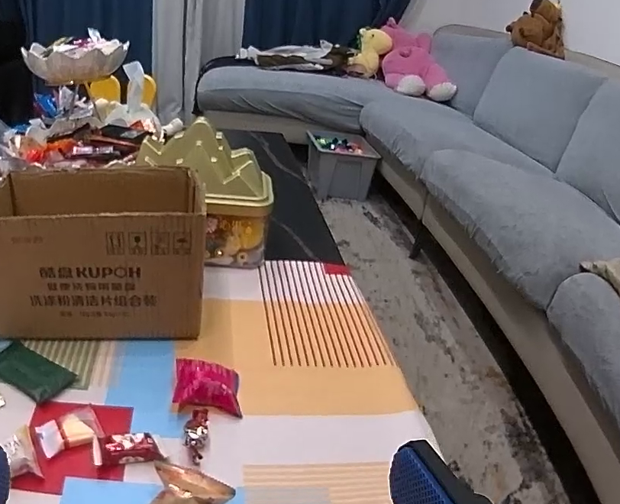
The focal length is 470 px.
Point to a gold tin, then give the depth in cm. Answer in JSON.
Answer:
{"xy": [231, 189], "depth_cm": 60.3}

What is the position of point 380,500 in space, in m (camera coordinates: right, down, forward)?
(0.070, 0.209, 0.365)

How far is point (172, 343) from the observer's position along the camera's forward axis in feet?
1.62

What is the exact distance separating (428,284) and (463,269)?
217 mm

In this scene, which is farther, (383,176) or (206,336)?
(383,176)

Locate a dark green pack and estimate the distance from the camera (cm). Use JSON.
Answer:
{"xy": [29, 372], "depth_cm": 39.5}

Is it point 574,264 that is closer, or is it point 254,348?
point 254,348

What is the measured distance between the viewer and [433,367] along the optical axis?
1.15 metres

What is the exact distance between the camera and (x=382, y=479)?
384mm

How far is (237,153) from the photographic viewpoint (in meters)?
0.62

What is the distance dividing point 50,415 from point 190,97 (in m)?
2.60

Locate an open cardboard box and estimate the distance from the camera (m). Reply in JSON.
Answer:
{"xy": [90, 266], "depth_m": 0.420}

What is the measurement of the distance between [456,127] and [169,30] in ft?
5.64

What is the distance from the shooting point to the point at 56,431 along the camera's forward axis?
345 millimetres

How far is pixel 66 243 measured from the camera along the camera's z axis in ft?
1.32

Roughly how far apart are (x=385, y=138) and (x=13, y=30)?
2144 millimetres

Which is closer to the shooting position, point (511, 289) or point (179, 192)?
point (179, 192)

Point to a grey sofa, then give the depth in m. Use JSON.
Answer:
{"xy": [575, 174], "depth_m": 1.511}

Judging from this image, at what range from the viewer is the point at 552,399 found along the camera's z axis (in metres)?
0.90

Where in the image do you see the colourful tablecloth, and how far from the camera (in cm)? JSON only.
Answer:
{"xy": [315, 388], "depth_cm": 47.4}

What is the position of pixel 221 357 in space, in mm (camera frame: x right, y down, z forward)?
(-93, 113, 486)

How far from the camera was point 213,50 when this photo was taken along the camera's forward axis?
2.63 meters

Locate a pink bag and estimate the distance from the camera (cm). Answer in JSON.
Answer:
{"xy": [208, 386], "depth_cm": 40.8}
